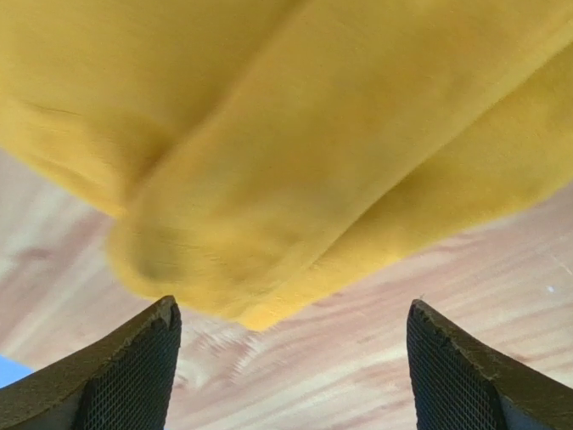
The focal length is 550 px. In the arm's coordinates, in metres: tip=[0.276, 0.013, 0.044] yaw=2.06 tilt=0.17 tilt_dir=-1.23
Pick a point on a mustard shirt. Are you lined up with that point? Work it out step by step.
Mustard shirt: pixel (355, 97)
Spot straight below the gripper: (307, 240)
Gap right in the image ≈ 0.010 m
Gap up in the image ≈ 0.046 m
Image right, in the arm's axes = (cos(yaw), sin(yaw)) = (cos(2.06), sin(2.06)) = (-0.470, 0.883)
Image up, in the arm's axes = (-sin(yaw), cos(yaw)) = (-0.883, -0.470)
Move = gap right · image right + gap up · image up = 0.010 · (-0.470, 0.883) + 0.046 · (-0.883, -0.470) = (-0.045, -0.013) m
Target = tip + move = (0.276, 0.013) + (-0.045, -0.013) = (0.231, 0.000) m
Distance to move = √((-0.045)² + (-0.013)²) = 0.047 m
Lined up (within 0.02 m)? 0.047 ≥ 0.02, so no
